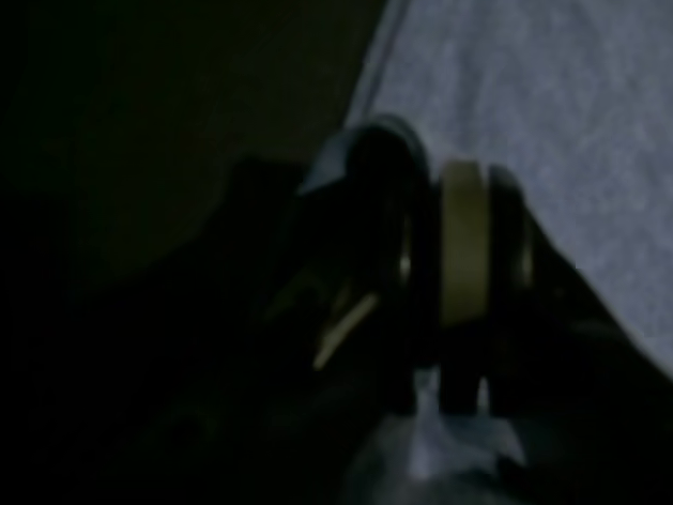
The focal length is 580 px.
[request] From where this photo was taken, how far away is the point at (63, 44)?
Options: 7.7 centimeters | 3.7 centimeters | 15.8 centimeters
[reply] 15.8 centimeters
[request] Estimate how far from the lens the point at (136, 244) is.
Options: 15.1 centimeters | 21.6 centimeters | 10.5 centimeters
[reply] 15.1 centimeters
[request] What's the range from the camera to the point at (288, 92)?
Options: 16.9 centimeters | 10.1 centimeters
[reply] 16.9 centimeters
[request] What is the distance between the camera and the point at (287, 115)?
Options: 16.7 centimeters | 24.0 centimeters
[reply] 16.7 centimeters
